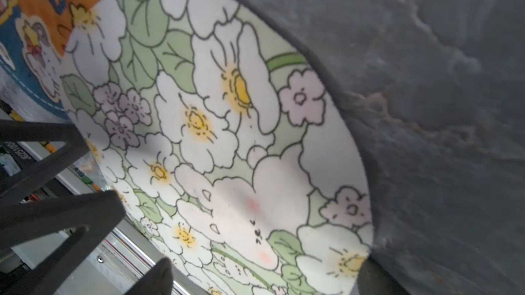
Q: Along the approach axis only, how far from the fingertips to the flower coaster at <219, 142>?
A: 0.9 inches
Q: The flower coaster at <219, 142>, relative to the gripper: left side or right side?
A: left
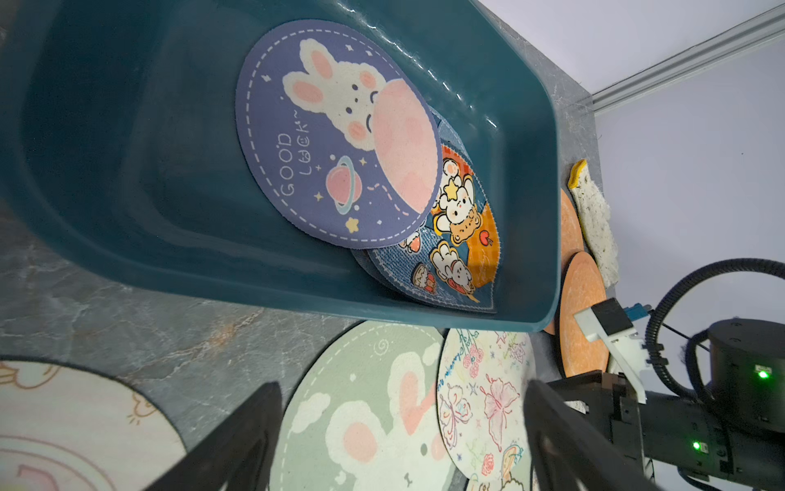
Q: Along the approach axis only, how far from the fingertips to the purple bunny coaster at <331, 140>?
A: 6.1 inches
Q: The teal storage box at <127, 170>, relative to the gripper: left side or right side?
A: left
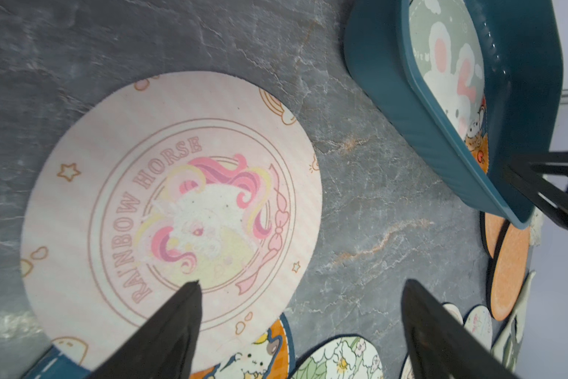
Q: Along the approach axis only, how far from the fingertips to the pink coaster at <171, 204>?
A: 2.3 inches
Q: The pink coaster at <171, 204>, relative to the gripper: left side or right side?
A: left
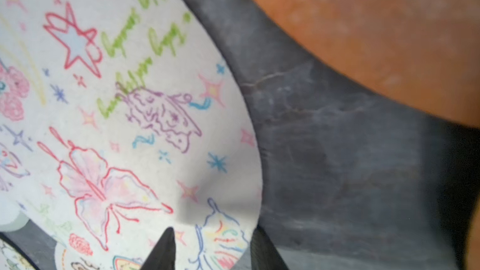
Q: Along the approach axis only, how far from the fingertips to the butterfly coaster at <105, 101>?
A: 0.7 inches
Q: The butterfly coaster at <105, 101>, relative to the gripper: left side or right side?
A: left
